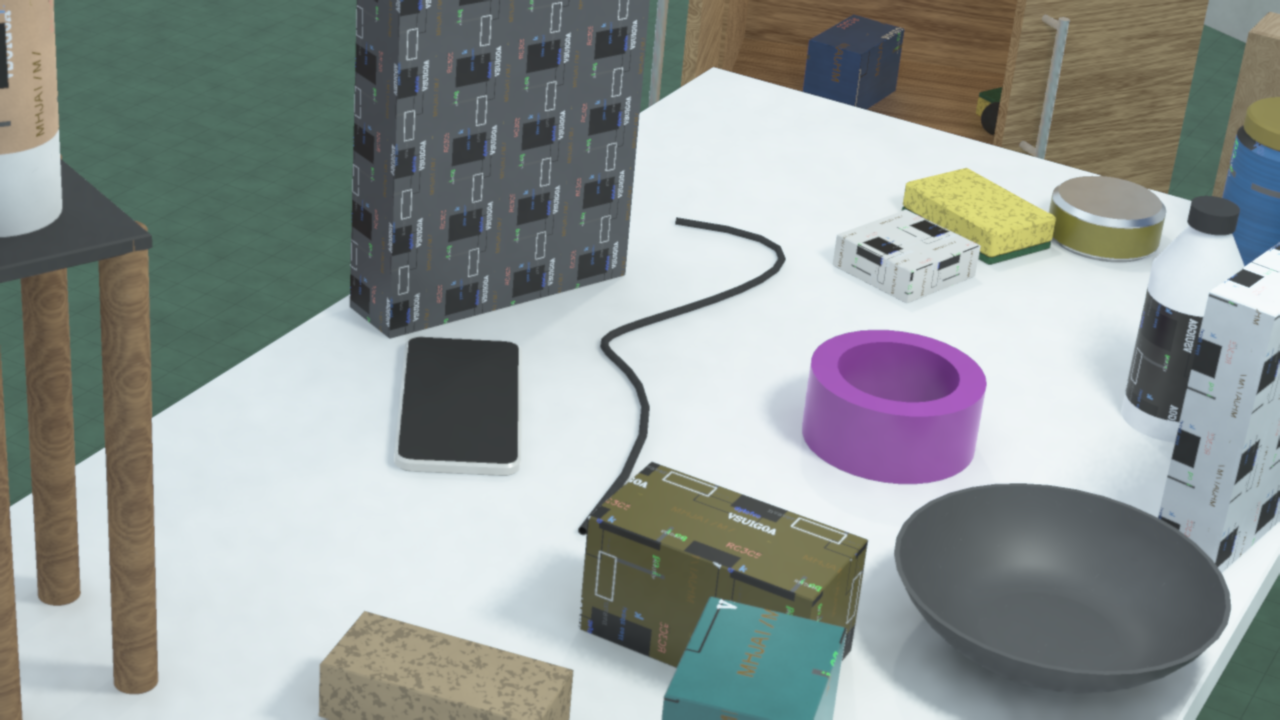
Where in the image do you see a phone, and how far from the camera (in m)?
(460, 407), 1.410 m

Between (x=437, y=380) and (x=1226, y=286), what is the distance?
486 millimetres

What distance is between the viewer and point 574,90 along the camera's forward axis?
1.500 meters

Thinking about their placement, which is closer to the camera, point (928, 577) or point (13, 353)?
point (928, 577)

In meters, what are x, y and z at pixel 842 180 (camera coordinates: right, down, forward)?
(0.157, -0.140, 1.779)

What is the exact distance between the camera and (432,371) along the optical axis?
4.746 ft

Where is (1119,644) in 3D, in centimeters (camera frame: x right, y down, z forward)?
(26.3, 15.6, 125.3)

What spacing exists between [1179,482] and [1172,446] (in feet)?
0.498

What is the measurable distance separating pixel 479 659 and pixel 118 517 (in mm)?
191

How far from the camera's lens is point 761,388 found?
1.479m

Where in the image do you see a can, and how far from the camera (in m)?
(1107, 218), 1.673 m

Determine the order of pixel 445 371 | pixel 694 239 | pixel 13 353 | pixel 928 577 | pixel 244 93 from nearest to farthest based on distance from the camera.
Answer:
1. pixel 928 577
2. pixel 445 371
3. pixel 694 239
4. pixel 13 353
5. pixel 244 93

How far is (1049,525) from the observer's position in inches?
51.70

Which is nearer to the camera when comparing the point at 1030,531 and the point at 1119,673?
the point at 1119,673

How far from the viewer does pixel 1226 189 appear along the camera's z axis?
1.638 meters

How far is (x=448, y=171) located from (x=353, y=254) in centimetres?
9.4

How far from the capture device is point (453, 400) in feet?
4.649

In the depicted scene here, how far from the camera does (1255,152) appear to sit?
1598 mm

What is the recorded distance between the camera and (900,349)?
144.9 cm
